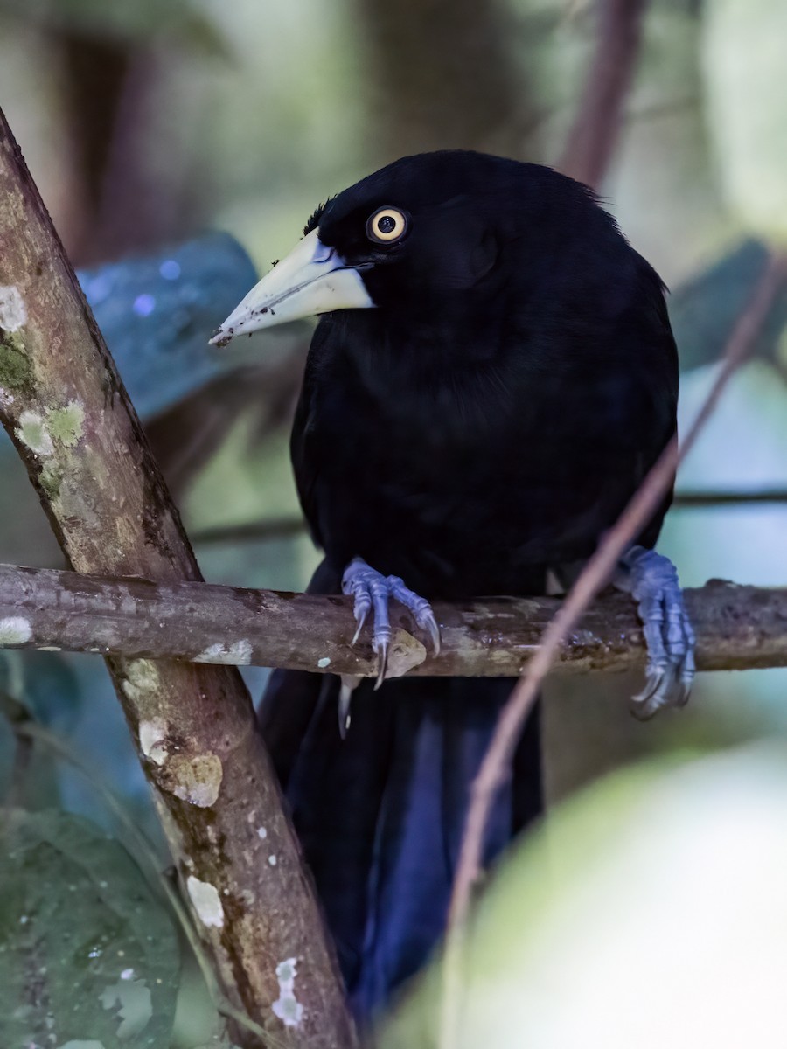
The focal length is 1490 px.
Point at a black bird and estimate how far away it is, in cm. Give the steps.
Position in the image: (453, 497)
Endpoints: (365, 1013), (510, 163)
Size in the image = √((510 − 365)² + (1013 − 163)²) = 862 px
Real size ≈ 22.0 cm
Depth = focal length × real size ÷ size in the image = 1490 × 22.0 ÷ 862 = 38.0 cm
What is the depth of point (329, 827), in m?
0.411
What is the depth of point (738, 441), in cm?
46.1
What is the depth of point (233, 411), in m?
0.468
